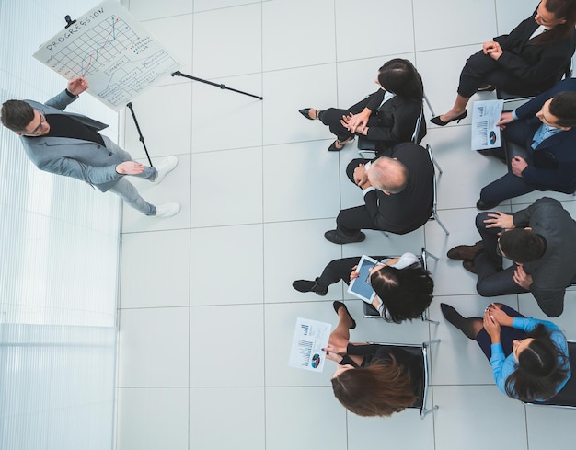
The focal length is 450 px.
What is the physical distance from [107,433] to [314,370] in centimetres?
175

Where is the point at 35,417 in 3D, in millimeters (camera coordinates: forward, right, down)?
(2896, -1620, 1233)

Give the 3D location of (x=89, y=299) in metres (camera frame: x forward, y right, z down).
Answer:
(3.50, -1.54, 0.58)

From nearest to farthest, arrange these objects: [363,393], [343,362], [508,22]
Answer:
[363,393]
[343,362]
[508,22]

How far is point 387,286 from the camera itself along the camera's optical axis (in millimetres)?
2484

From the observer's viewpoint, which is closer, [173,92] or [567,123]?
[567,123]

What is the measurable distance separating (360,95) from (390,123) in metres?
0.88

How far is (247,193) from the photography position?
3738 millimetres

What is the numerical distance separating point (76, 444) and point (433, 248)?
2.96m

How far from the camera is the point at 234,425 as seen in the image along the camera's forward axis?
3.49 m

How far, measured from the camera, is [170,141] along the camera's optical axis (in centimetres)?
397

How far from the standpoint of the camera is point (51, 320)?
10.3 ft

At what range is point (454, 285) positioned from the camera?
10.8 ft

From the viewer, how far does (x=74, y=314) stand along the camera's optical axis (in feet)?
11.0

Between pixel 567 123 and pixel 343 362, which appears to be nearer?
pixel 567 123

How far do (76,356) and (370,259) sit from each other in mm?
2254

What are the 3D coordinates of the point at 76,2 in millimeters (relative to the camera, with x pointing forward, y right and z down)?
(3559, -1664, -1755)

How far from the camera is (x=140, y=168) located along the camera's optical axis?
2947 mm

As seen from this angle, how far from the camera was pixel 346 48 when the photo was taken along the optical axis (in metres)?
3.78

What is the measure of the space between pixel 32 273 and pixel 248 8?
9.23 ft

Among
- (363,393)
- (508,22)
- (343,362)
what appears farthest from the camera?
(508,22)

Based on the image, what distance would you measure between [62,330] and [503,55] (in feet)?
11.5

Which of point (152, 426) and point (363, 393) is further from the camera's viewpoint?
point (152, 426)
